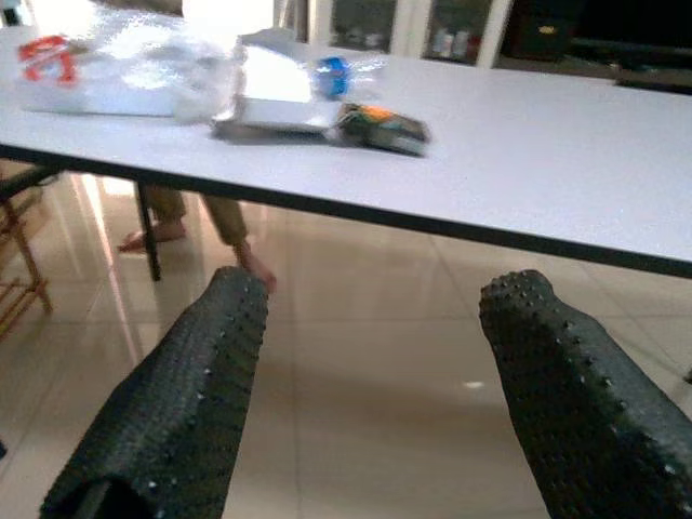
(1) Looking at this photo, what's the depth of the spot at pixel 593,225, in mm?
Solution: About 376 mm from the camera.
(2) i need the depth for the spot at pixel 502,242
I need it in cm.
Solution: Looks like 36.1 cm.
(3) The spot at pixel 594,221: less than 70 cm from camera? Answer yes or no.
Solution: yes
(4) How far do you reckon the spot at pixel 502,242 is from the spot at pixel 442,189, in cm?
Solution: They're about 7.7 cm apart.
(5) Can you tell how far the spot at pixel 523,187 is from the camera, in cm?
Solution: 42.6 cm or so.
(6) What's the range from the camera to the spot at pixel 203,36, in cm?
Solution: Approximately 46.9 cm.
